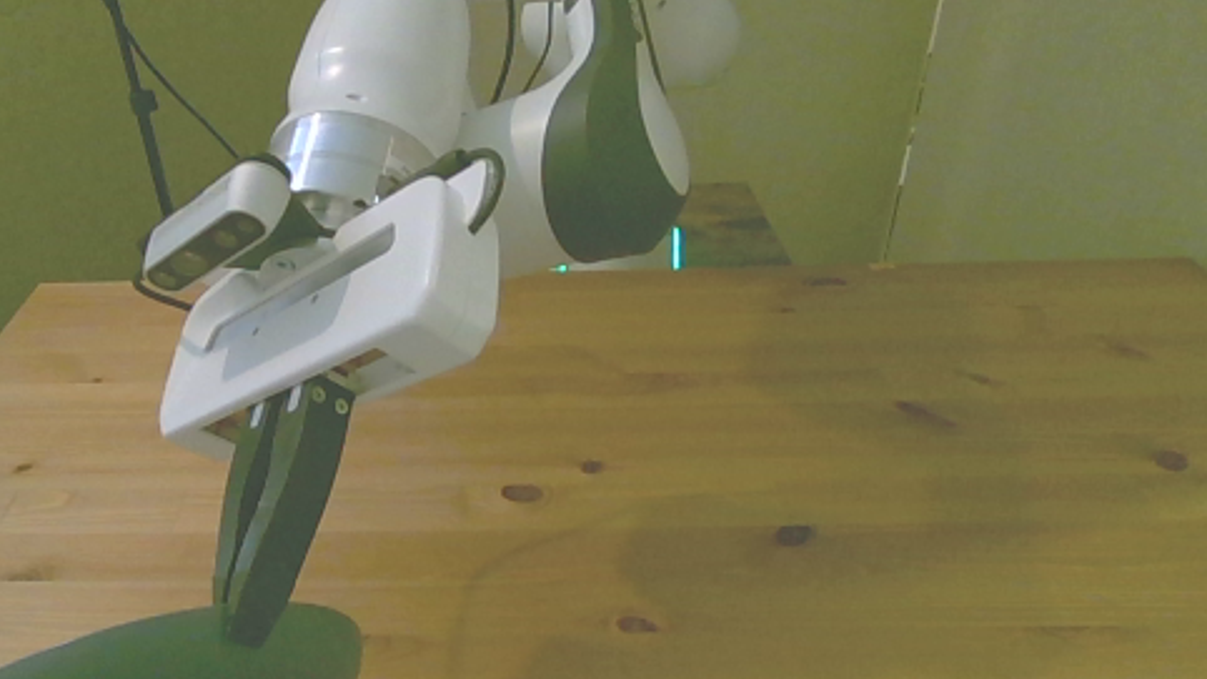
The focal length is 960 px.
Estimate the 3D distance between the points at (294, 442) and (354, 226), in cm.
9.3
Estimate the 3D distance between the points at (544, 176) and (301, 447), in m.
0.19
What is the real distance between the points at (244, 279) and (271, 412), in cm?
8.0
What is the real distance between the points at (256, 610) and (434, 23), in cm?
28.5
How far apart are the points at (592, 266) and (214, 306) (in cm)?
19.2
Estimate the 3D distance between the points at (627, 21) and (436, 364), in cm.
27.7
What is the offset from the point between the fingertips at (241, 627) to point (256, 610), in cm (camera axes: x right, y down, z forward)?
0.7, -0.8, -0.4
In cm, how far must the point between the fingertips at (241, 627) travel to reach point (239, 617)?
1.1
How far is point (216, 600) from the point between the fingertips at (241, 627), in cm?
1.4
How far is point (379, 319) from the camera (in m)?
0.35
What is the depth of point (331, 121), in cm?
42.7
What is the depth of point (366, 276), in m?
0.37
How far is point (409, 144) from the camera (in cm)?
43.3
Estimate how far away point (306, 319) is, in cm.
39.6
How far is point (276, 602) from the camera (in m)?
0.36
